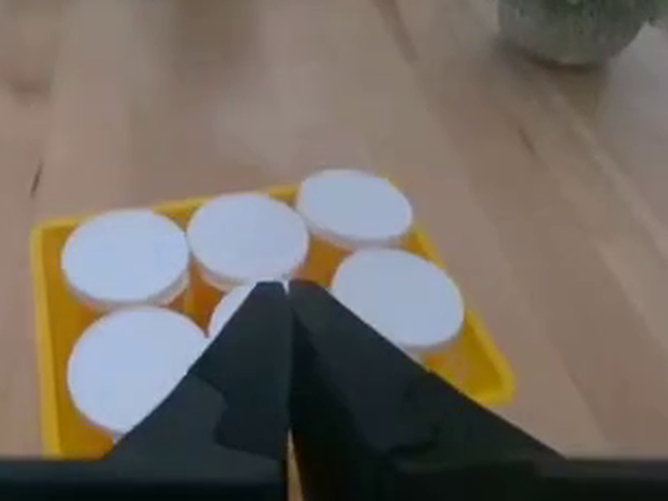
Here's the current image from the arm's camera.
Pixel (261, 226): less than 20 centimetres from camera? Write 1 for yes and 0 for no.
0

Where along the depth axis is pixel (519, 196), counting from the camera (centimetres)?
It's 39.6 centimetres away.

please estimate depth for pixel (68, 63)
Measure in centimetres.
Close to 42.6 centimetres.

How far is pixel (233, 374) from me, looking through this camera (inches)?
That's 2.9 inches.

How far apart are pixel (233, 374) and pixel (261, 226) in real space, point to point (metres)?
My estimate is 0.189 metres.

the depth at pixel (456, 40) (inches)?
It's about 19.9 inches away.

